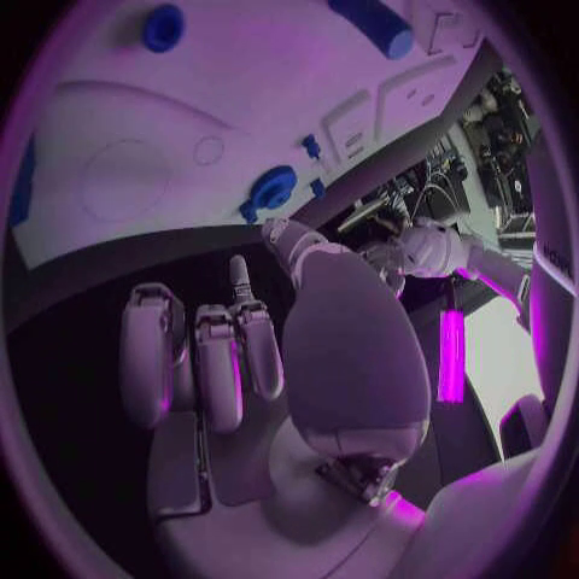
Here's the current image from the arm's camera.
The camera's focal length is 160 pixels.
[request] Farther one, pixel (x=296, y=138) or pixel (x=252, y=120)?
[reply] pixel (x=296, y=138)
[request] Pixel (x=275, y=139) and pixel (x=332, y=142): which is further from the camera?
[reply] pixel (x=332, y=142)
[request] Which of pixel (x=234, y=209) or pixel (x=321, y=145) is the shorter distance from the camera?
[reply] pixel (x=321, y=145)
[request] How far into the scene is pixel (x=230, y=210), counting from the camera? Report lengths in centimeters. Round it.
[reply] 19
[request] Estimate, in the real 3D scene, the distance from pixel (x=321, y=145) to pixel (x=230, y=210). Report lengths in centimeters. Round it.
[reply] 13
